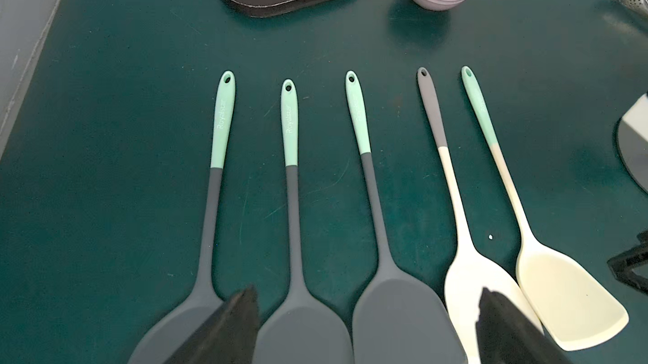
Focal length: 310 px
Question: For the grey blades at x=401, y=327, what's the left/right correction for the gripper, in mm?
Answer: right by 31 millimetres

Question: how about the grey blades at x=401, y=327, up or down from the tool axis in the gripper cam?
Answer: down

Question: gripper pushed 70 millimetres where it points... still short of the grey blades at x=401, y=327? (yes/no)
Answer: yes

